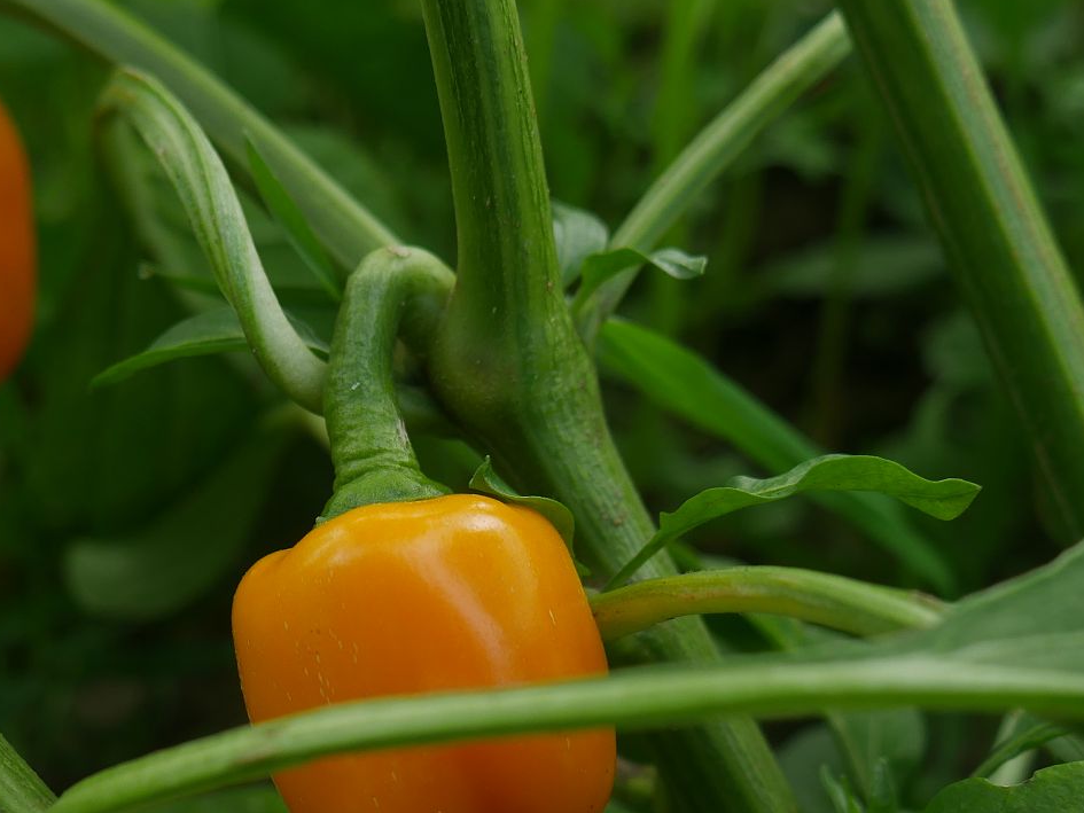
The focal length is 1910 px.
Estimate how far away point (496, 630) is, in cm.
18.3
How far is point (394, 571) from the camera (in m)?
0.185
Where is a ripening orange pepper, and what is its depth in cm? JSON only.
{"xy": [428, 642], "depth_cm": 18.3}
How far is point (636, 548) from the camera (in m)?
0.217
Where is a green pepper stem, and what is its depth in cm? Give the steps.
Pixel: (765, 596)
Opposite edges: (593, 601), (941, 604)
Apparent size = √((941 − 593)² + (604 − 601)²) = 348 px
Physical size ≈ 3.4 cm
Depth = focal length × physical size / apparent size = 1910 × 3.4 / 348 = 18.7 cm
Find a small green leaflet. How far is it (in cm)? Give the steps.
Pixel: (809, 479)
Opposite edges: (610, 580), (981, 489)
Apparent size = √((981 − 610)² + (580 − 489)²) = 382 px
Physical size ≈ 3.8 cm
Depth = focal length × physical size / apparent size = 1910 × 3.8 / 382 = 19.0 cm
